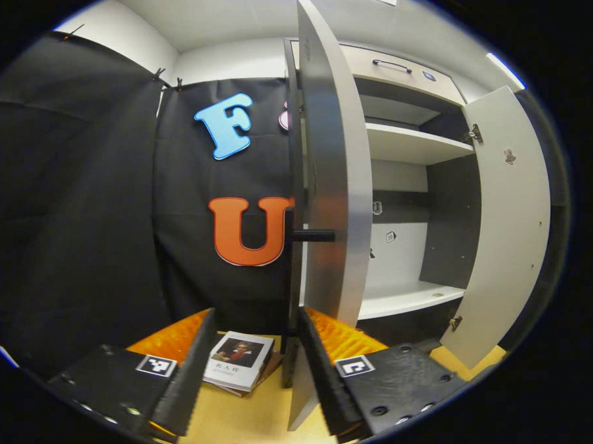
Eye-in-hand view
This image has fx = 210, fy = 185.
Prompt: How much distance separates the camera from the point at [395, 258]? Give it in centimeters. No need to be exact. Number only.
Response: 66

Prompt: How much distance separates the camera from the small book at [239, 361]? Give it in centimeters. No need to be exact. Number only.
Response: 47

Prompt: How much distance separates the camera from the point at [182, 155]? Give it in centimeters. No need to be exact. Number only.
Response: 71

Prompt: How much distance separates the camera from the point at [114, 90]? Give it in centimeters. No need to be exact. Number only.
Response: 38

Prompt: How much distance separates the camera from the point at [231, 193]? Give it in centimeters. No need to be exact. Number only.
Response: 75

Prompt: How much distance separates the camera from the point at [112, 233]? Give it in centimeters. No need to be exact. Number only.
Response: 48

